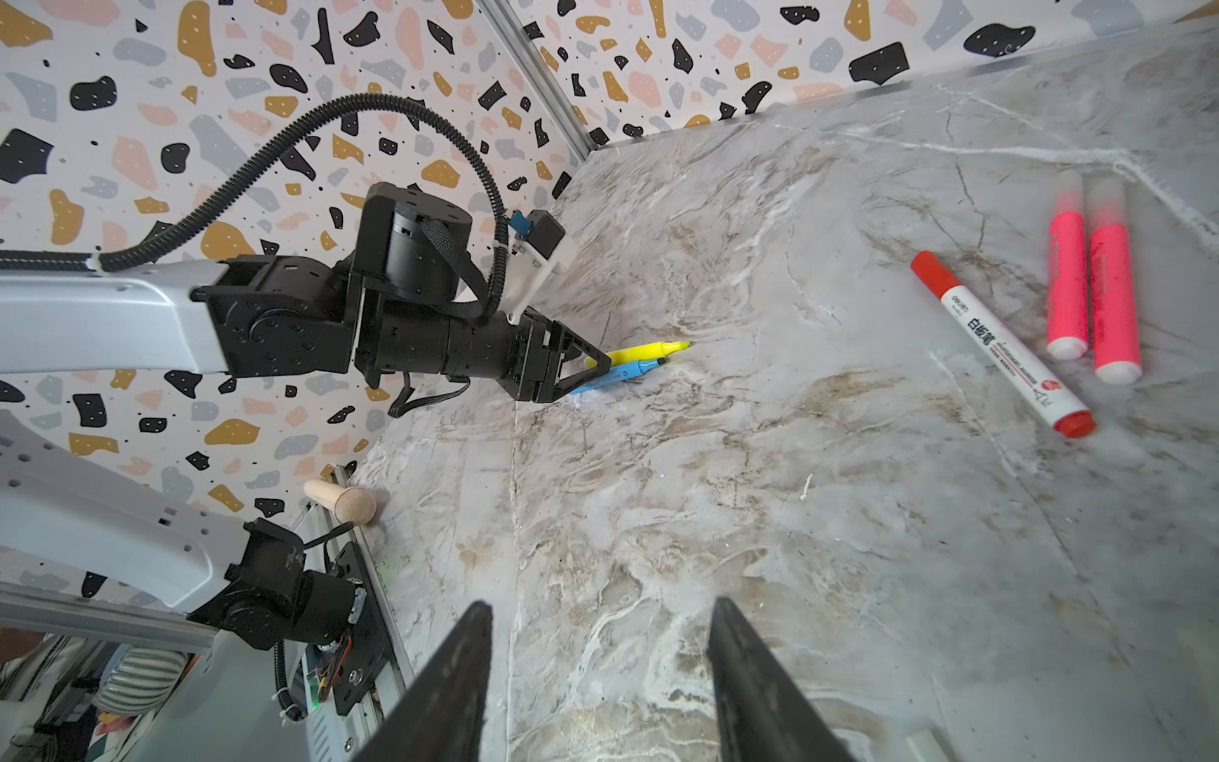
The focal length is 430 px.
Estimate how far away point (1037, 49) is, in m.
0.380
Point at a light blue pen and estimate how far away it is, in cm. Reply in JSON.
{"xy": [628, 371], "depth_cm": 42.5}
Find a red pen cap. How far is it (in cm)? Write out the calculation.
Pixel: (929, 268)
Opposite edges: (918, 255), (948, 289)
Size in pixels = √((948 - 918)² + (289 - 255)²) = 45 px
True size ≈ 3.2 cm
Distance = focal length × true size / size in pixels = 430 × 3.2 / 45 = 30.6 cm
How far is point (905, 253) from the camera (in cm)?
33.4
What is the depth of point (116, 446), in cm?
57.1
